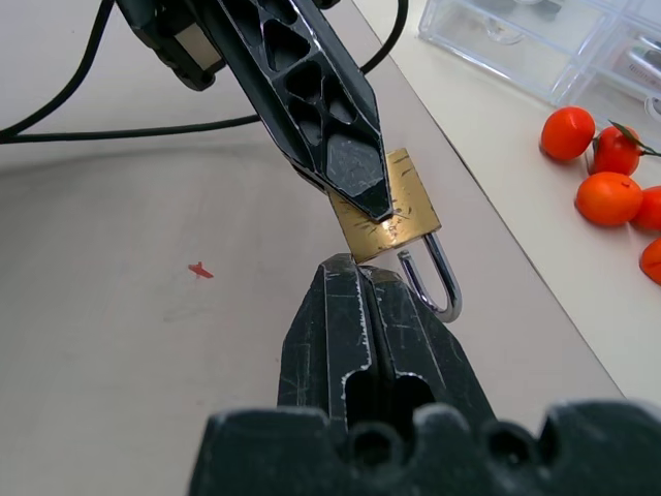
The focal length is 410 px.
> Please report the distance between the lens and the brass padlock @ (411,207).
About 10.7 cm
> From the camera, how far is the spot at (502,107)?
About 37.0 cm
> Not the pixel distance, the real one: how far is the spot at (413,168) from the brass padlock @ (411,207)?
About 1.0 cm
